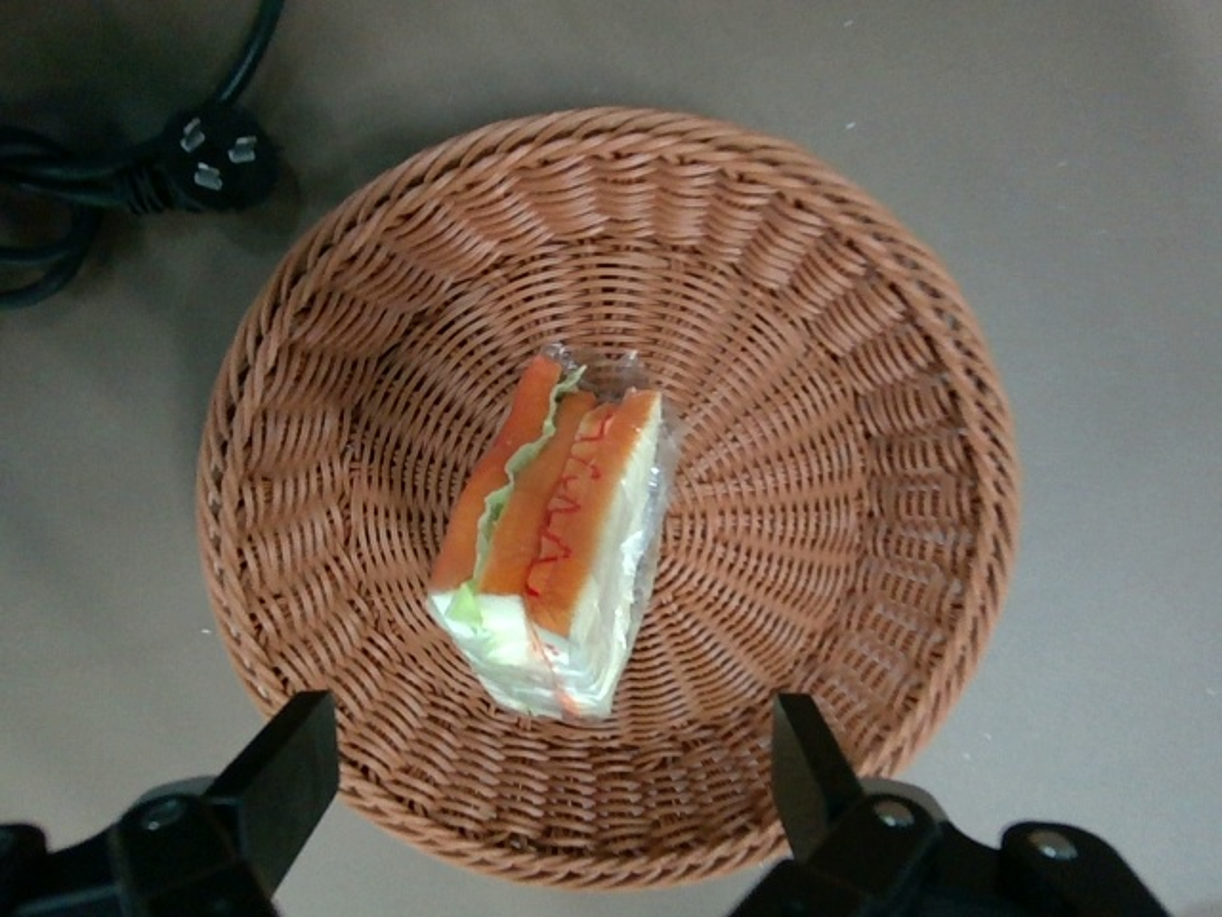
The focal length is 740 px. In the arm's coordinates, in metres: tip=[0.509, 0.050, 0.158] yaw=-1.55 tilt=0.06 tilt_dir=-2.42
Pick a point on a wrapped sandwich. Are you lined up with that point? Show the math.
Wrapped sandwich: at (554, 535)
Going straight down, the gripper lands at: (564, 650)
Offset right in the image ≈ -0.003 m
Offset up in the image ≈ 0.024 m
Image right, in the arm's axes = (cos(yaw), sin(yaw)) = (cos(-1.55), sin(-1.55)) = (0.021, -1.000)
Image up, in the arm's axes = (-sin(yaw), cos(yaw)) = (1.000, 0.021)
Move = offset right × image right + offset up × image up = -0.003 × (0.021, -1.000) + 0.024 × (1.000, 0.021) = (0.024, 0.004) m
Goal = tip + move = (0.509, 0.050) + (0.024, 0.004) = (0.533, 0.054) m
Length of the move = √(0.024² + 0.004²) = 0.024 m
Lined up (within 0.02 m)? 0.024 ≥ 0.02, so no
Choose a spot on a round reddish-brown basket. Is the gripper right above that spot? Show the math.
Round reddish-brown basket: at (821, 344)
Going straight down, the gripper lands at: (564, 650)
Offset right in the image ≈ 0.100 m
Offset up in the image ≈ 0.071 m
Image right, in the arm's axes = (cos(yaw), sin(yaw)) = (cos(-1.55), sin(-1.55)) = (0.021, -1.000)
Image up, in the arm's axes = (-sin(yaw), cos(yaw)) = (1.000, 0.021)
Move = offset right × image right + offset up × image up = 0.100 × (0.021, -1.000) + 0.071 × (1.000, 0.021) = (0.073, -0.099) m
Goal = tip + move = (0.509, 0.050) + (0.073, -0.099) = (0.582, -0.049) m
Length of the move = √(0.073² + (-0.099)²) = 0.123 m
Lined up (within 0.02 m)? 0.123 ≥ 0.02, so no
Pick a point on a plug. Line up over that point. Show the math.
Plug: at (182, 153)
Going straight down, the gripper lands at: (564, 650)
Offset right in the image ≈ -0.131 m
Offset up in the image ≈ 0.141 m
Image right, in the arm's axes = (cos(yaw), sin(yaw)) = (cos(-1.55), sin(-1.55)) = (0.021, -1.000)
Image up, in the arm's axes = (-sin(yaw), cos(yaw)) = (1.000, 0.021)
Move = offset right × image right + offset up × image up = -0.131 × (0.021, -1.000) + 0.141 × (1.000, 0.021) = (0.138, 0.134) m
Goal = tip + move = (0.509, 0.050) + (0.138, 0.134) = (0.647, 0.184) m
Length of the move = √(0.138² + 0.134²) = 0.192 m
Already lined up (within 0.02 m)? 0.192 ≥ 0.02, so no
